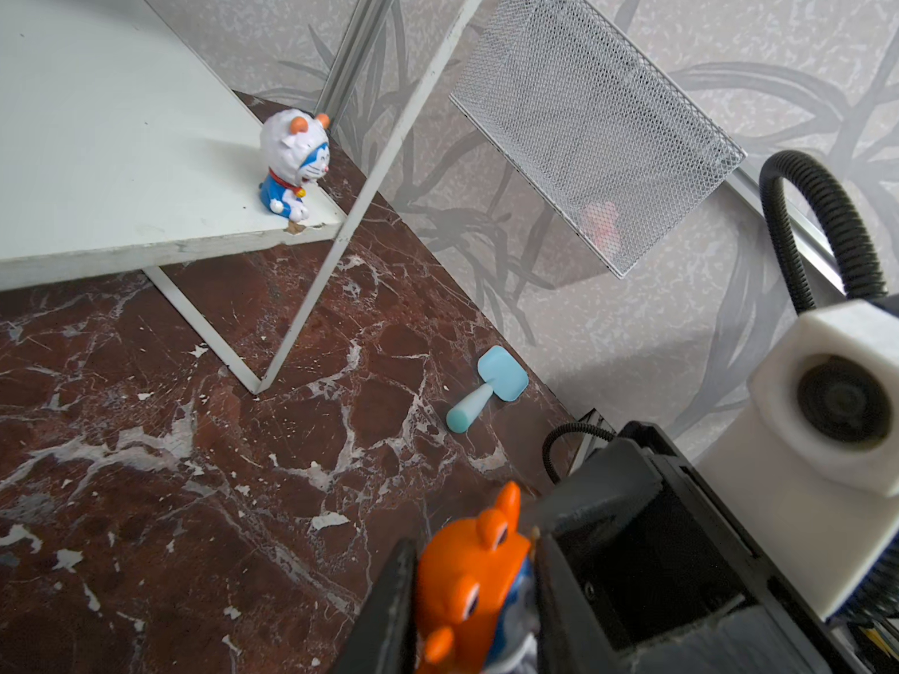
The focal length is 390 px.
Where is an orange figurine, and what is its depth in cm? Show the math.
Location: (474, 583)
Opposite edges: (416, 584), (533, 584)
Size in the image = 533 - 416 = 117 px
Physical size ~ 2.4 cm
Distance = focal length * physical size / size in the image = 390 * 2.4 / 117 = 8.0 cm
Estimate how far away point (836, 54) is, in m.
0.446
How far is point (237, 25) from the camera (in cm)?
55.9
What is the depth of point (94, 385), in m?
0.243
